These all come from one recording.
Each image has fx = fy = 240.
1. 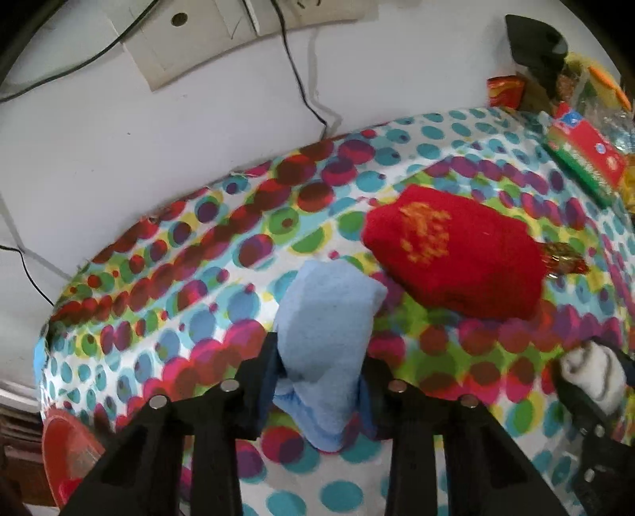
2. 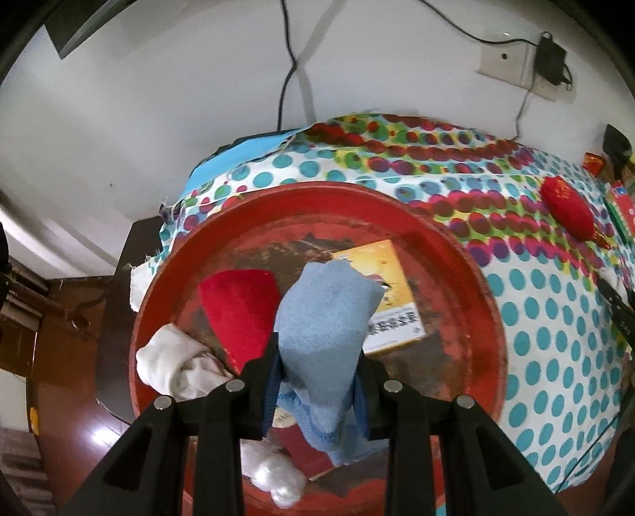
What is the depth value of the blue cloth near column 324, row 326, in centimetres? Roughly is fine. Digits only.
10

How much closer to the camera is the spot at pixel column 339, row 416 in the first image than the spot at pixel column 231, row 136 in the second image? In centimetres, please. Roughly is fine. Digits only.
24

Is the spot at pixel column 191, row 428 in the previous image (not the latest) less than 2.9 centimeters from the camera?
No

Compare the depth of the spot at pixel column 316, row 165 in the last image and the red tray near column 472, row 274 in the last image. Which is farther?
spot at pixel column 316, row 165 in the last image

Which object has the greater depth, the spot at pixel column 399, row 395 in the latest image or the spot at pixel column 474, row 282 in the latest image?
spot at pixel column 474, row 282 in the latest image

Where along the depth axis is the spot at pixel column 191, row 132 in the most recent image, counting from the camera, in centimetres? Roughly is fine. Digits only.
31

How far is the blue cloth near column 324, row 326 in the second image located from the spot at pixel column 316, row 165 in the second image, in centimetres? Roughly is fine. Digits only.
21

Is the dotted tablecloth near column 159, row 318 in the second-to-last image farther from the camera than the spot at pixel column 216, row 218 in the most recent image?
No

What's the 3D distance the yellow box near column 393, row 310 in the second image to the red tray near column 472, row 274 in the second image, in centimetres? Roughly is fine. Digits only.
7

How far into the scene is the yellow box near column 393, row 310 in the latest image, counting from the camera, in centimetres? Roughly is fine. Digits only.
17

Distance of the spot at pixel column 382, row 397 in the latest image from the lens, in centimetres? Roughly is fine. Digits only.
7

